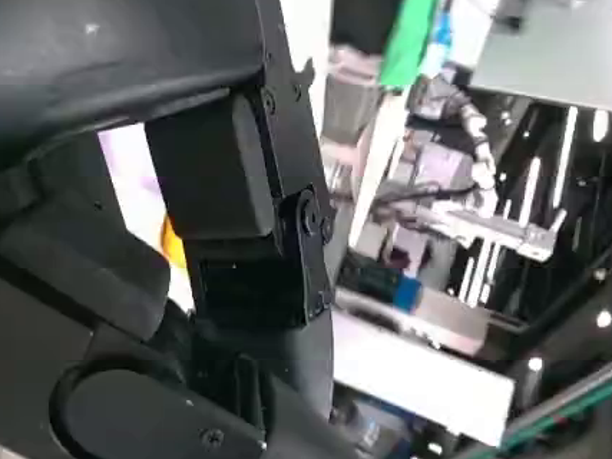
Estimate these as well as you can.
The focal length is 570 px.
estimated depth of the surface at (512, 306) - 5.5 metres
estimated depth of the surface at (529, 98) - 1.4 metres
estimated depth of the surface at (562, 376) - 4.5 metres
estimated depth of the surface at (555, 323) - 4.9 metres
estimated depth of the surface at (556, 276) - 5.1 metres
estimated depth of the surface at (417, 453) - 5.5 metres
